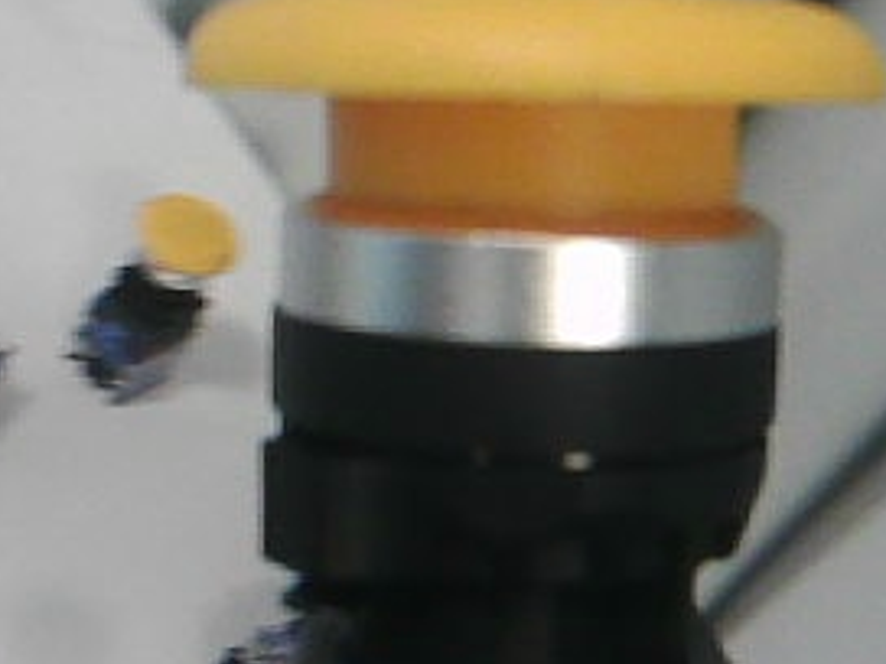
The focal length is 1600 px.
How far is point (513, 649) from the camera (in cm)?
9.0
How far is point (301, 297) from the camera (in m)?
0.10
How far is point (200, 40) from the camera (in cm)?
9.2
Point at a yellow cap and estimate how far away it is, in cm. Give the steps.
Location: (187, 235)
Edge pixels: (141, 234), (236, 234)
Size in pixels = 236 - 141 = 95 px
True size: about 3.4 cm
Depth = focal length * true size / size in pixels = 1600 * 3.4 / 95 = 57.3 cm
